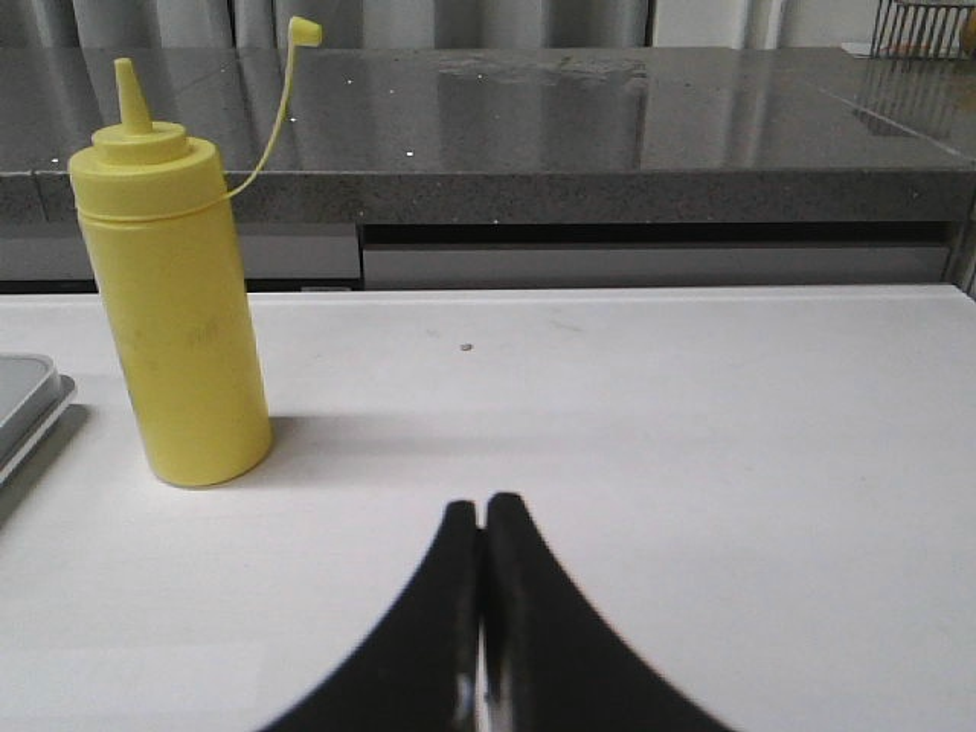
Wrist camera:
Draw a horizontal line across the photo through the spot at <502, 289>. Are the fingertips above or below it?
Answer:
In the photo, the fingertips are below the spot at <502, 289>.
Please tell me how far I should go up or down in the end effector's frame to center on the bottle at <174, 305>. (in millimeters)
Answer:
It's 28 millimeters down.
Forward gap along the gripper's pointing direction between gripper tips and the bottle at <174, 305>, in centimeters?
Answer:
Approx. 21.8 centimeters.
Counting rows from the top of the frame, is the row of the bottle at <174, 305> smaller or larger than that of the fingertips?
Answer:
The row number is smaller for the bottle at <174, 305>.
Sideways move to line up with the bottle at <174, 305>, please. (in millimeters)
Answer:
Should be 140 millimeters to the left.
